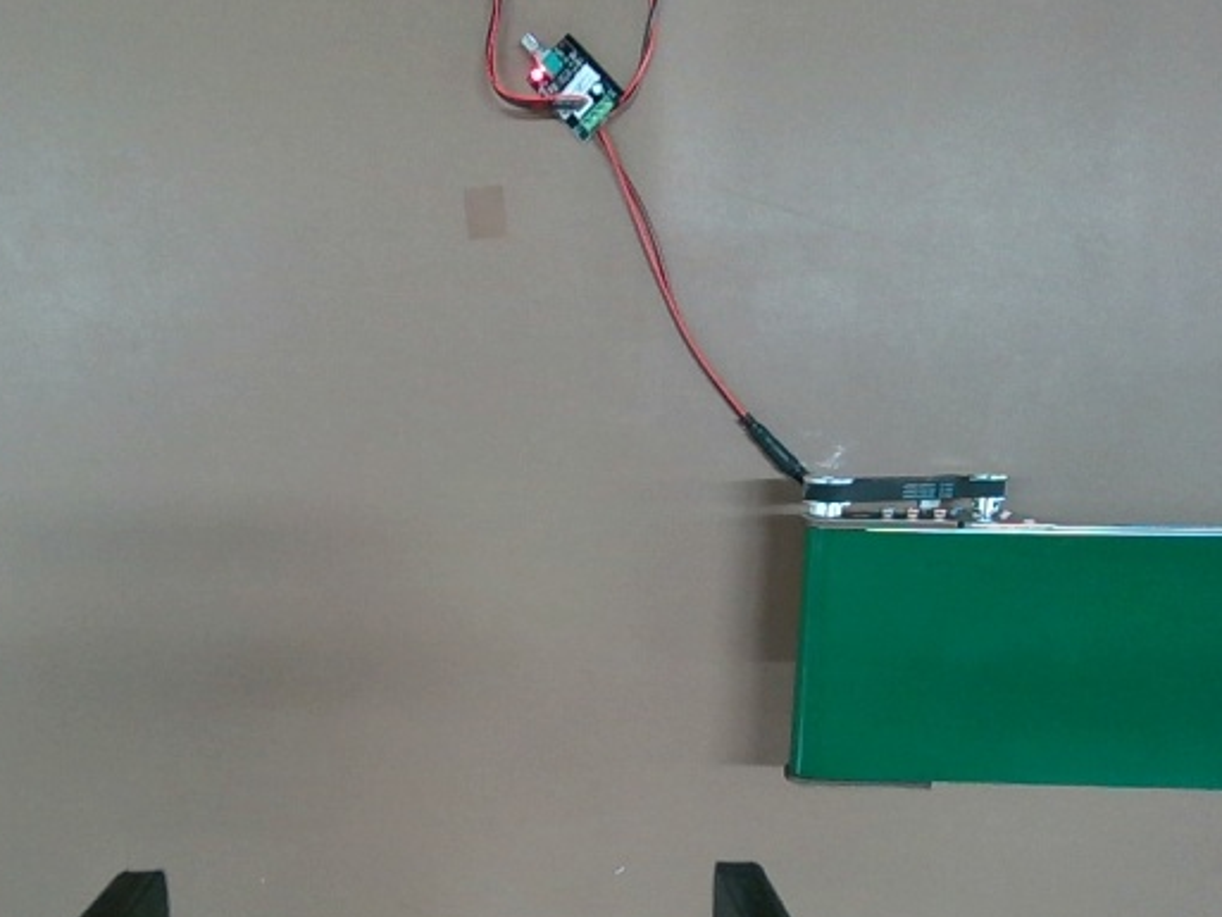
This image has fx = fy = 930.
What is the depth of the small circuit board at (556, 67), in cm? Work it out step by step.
Physical size ≈ 6.7 cm
Edges: (526, 35), (606, 120)
Apparent size = sqrt((606 - 526)^2 + (120 - 35)^2) = 117 px
Distance = focal length * physical size / apparent size = 930 * 6.7 / 117 = 53.3 cm
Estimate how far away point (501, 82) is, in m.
0.536
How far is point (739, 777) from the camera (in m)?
0.611
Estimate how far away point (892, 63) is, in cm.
52.4
